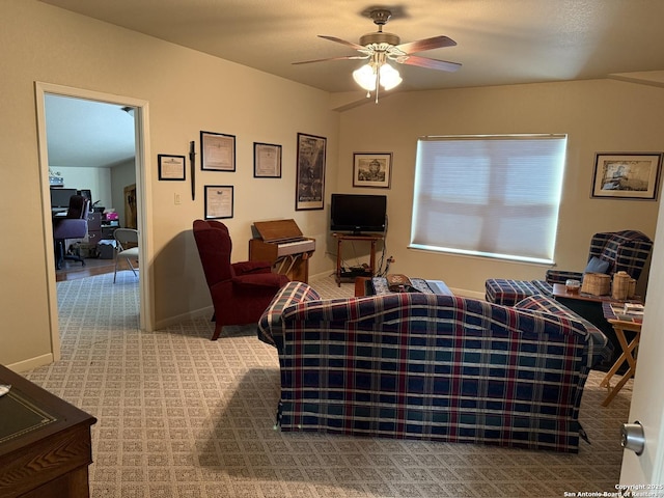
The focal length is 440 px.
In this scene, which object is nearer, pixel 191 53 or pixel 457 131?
pixel 191 53

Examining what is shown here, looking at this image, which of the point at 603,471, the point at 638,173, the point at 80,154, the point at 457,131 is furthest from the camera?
the point at 80,154

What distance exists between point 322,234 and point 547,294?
332cm

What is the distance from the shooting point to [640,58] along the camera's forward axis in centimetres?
388

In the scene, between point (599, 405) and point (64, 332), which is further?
point (64, 332)

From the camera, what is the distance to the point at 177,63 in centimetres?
404

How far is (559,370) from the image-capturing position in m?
2.28

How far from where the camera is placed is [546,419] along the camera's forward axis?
7.83ft

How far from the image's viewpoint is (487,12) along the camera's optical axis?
2.98m

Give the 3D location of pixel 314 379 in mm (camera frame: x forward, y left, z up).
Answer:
(2439, 95, -726)

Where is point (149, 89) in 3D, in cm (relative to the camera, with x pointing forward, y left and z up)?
(384, 160, 140)

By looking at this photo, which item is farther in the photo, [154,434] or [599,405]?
[599,405]

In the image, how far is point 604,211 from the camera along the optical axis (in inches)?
191

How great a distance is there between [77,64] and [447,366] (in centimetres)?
338

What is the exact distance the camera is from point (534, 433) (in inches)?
94.7

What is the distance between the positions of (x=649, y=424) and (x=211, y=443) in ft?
7.26

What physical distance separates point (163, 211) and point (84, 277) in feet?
9.28

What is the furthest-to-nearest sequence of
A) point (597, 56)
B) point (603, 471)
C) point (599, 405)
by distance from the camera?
point (597, 56)
point (599, 405)
point (603, 471)

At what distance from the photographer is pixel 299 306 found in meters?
2.33

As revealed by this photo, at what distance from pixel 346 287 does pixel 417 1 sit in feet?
12.5

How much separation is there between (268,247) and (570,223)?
349 centimetres

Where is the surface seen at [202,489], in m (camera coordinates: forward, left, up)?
(2.09, 0.62, -1.14)

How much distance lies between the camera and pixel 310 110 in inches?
230
